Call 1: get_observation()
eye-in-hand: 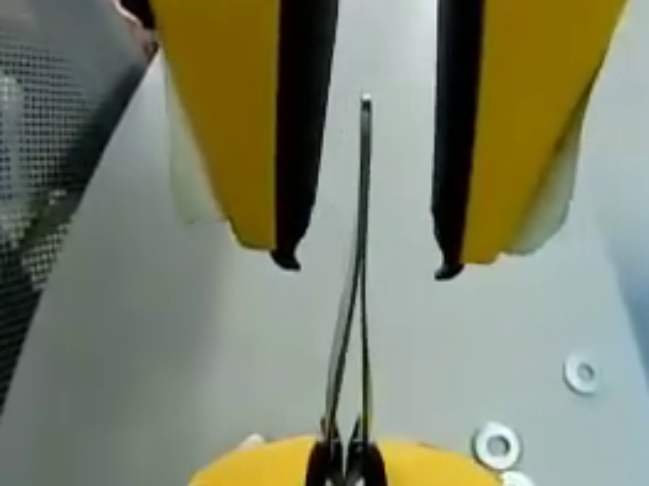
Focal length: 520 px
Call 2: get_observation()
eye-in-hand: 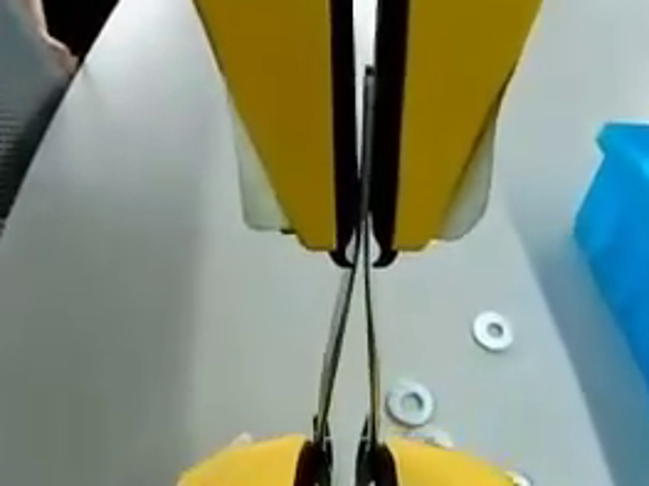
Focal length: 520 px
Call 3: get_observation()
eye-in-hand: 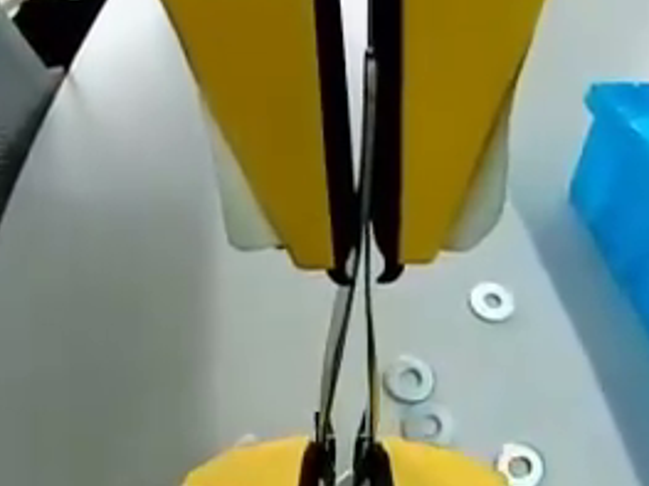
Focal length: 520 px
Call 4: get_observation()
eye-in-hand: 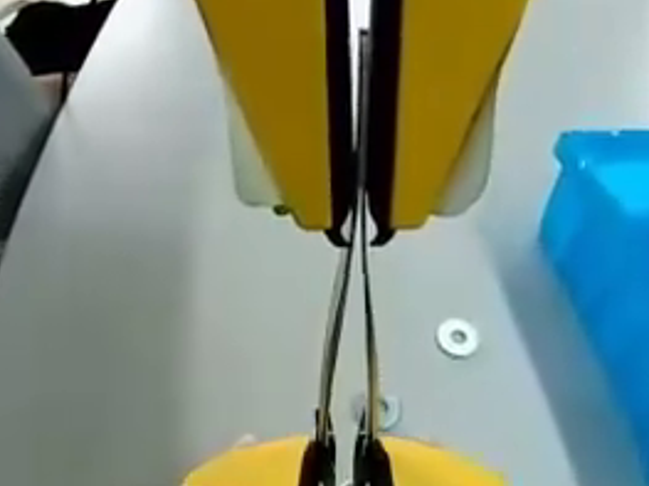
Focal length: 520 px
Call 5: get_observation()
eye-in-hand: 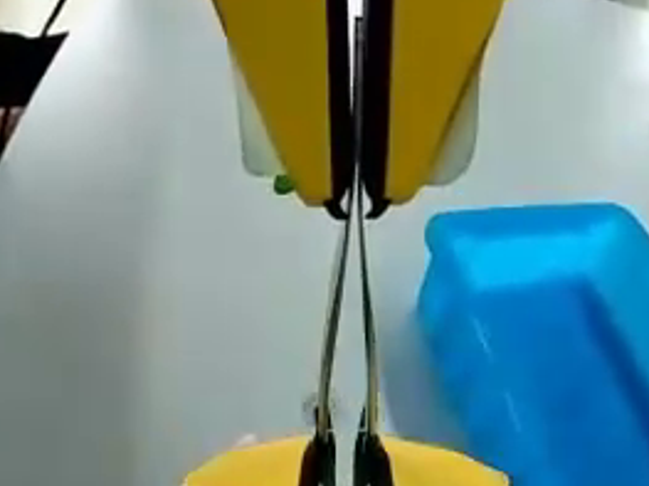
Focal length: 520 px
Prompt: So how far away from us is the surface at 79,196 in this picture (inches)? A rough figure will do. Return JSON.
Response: {"estimate_in": 11}

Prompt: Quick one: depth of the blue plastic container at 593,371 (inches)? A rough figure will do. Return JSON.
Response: {"estimate_in": 9}

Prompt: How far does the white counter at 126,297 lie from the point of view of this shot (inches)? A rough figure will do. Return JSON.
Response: {"estimate_in": 10}

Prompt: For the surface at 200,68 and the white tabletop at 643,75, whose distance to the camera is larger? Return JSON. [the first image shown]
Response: {"estimate": "white tabletop at 643,75"}

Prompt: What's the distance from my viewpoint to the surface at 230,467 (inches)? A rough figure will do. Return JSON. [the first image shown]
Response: {"estimate_in": 4}

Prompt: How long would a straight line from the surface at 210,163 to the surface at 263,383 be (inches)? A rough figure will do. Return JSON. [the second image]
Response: {"estimate_in": 4}

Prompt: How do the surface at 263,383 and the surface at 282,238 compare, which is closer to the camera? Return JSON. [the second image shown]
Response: {"estimate": "surface at 263,383"}

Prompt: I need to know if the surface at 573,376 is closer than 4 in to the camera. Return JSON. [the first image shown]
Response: {"estimate": false}

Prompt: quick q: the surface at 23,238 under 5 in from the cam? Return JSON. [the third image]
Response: {"estimate": false}

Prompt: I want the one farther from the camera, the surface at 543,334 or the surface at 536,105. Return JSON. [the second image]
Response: {"estimate": "surface at 536,105"}

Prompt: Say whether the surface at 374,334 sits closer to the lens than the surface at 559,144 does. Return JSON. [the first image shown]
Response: {"estimate": false}

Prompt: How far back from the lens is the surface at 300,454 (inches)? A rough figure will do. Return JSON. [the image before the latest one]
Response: {"estimate_in": 4}

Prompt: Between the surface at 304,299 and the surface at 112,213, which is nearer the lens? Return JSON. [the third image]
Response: {"estimate": "surface at 304,299"}

